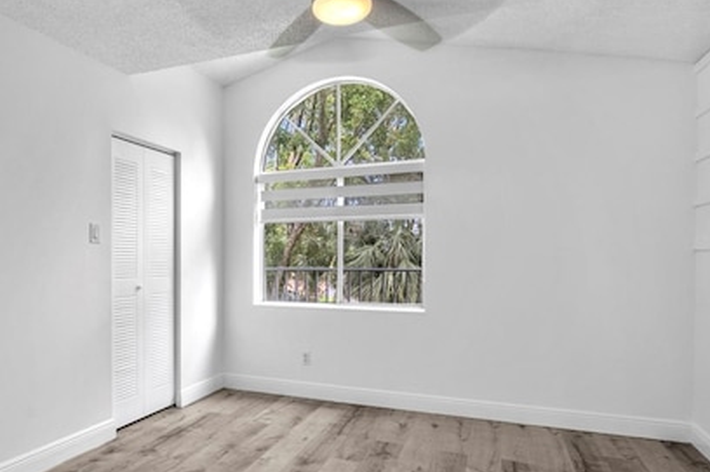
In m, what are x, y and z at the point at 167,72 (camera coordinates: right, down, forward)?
(-1.43, -1.24, 3.96)

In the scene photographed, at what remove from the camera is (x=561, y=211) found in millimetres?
4020

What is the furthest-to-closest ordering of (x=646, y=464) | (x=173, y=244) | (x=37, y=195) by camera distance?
(x=173, y=244) → (x=646, y=464) → (x=37, y=195)

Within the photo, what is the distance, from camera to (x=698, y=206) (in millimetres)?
3729

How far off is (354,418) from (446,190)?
6.10ft

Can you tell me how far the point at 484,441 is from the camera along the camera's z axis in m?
3.58

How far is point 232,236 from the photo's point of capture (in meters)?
4.72

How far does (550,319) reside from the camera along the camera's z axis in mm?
4001

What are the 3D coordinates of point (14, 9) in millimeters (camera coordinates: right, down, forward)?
(-1723, -1147, 2542)

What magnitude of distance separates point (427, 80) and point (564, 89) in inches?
37.8

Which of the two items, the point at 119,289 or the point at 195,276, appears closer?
the point at 119,289

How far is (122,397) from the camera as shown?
11.4 feet

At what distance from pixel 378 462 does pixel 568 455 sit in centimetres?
119

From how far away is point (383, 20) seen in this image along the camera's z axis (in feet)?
8.80

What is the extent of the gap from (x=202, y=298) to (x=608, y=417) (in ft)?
10.3

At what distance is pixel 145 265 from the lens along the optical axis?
3.78 m

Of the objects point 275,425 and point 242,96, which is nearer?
point 275,425

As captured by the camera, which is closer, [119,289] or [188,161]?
[119,289]

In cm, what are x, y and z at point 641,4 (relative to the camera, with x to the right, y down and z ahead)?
(143, -117, 304)

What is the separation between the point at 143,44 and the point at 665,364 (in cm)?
389

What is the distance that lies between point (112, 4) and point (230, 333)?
116 inches

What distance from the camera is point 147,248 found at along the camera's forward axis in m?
3.80

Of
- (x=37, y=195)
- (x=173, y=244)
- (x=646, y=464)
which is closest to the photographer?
(x=37, y=195)
